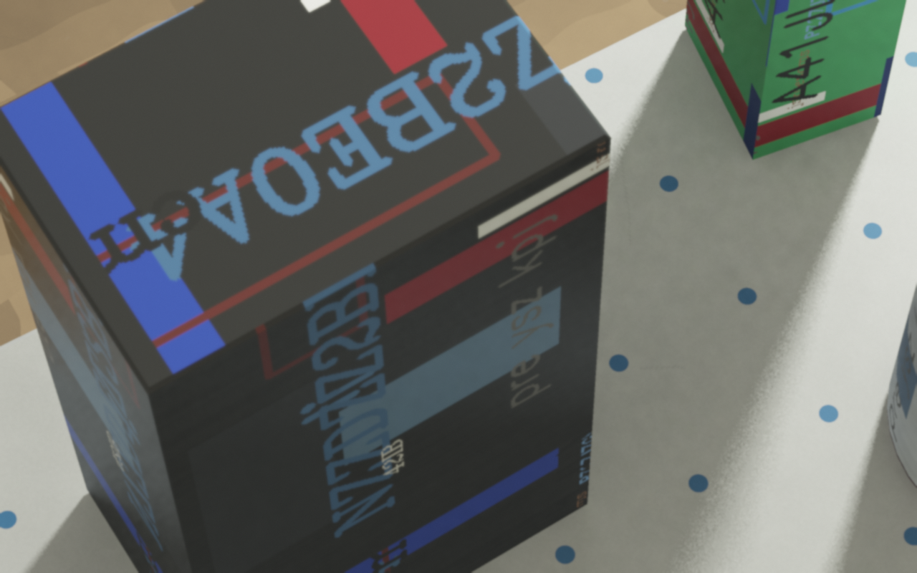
(1) Let me know the depth of the spot at (x=537, y=418). I need it in centimetres. Roughly is fine.
Solution: 60
(2) Quick one: depth of the spot at (x=471, y=301), in centimetres? Roughly is fine.
Solution: 53
(3) In three-dimensional space, how far apart are the spot at (x=471, y=301) and the spot at (x=87, y=199), in centimetres? Roughly is fine.
Solution: 7
(4) Could you check which is nearer to the camera, the spot at (x=118, y=533) or the spot at (x=87, y=199)?
Solution: spot at (x=87, y=199)
(5) What depth does the camera see the spot at (x=706, y=149) at, in centimetres? Roughly is fine.
Solution: 70
